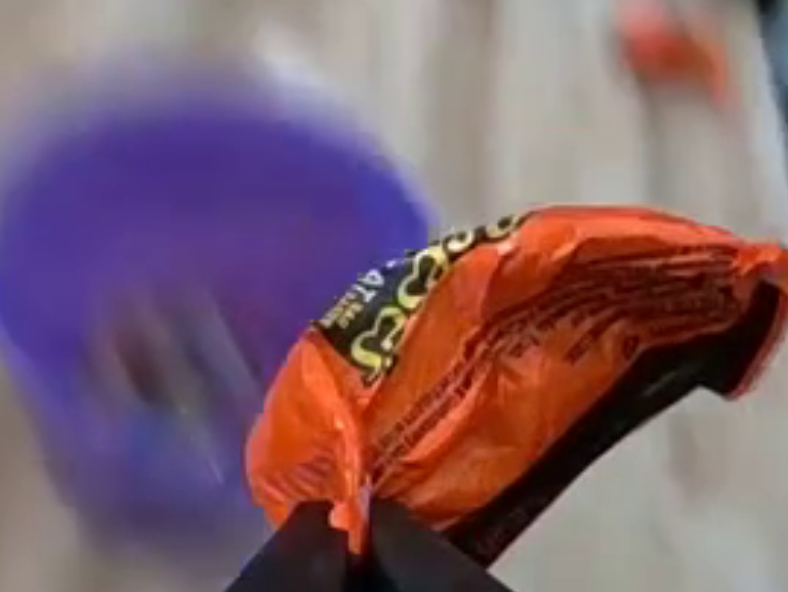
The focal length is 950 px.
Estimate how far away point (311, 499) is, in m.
0.109
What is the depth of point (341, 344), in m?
0.118
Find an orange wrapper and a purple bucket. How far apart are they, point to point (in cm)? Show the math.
Orange wrapper: pixel (519, 338), depth ~ 11.3 cm
Purple bucket: pixel (200, 191), depth ~ 37.0 cm
Offset across the image ~ 9.0 cm
Depth offset = 37.0 - 11.3 = 25.7 cm
Distance = sqrt(offset across the image**2 + depth offset**2) = sqrt(9.0**2 + 25.7**2) = 27.2 cm
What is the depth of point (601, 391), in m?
0.115
